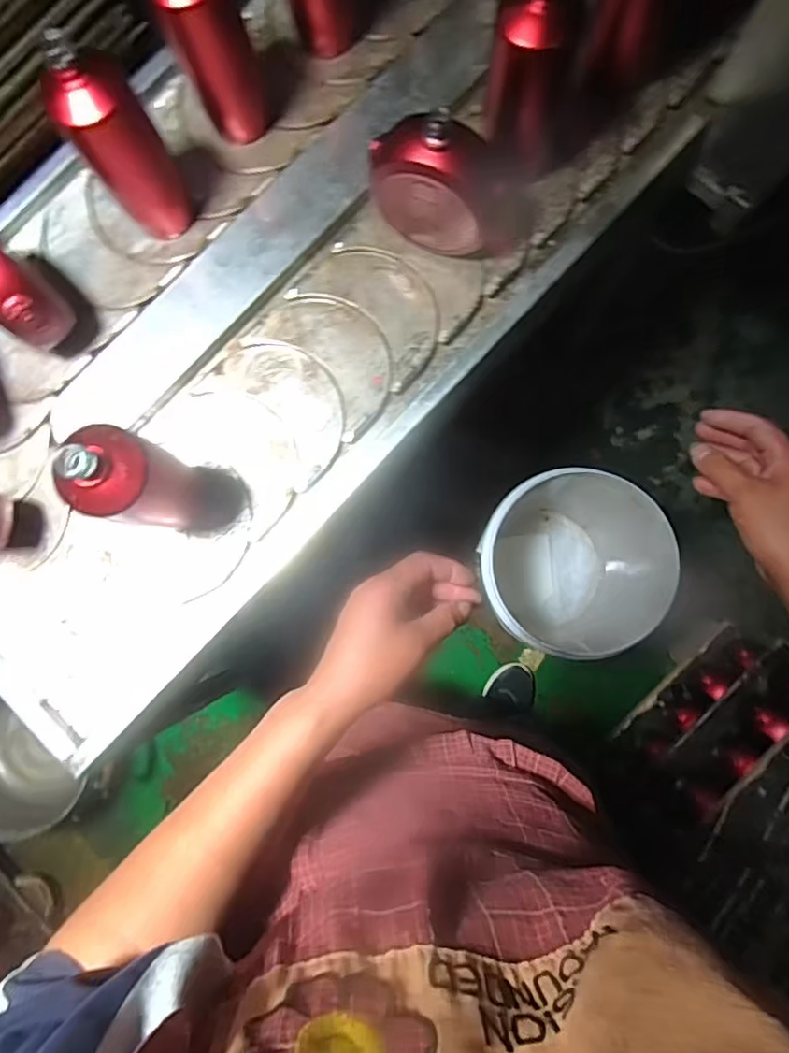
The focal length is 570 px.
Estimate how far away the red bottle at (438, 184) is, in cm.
57.2
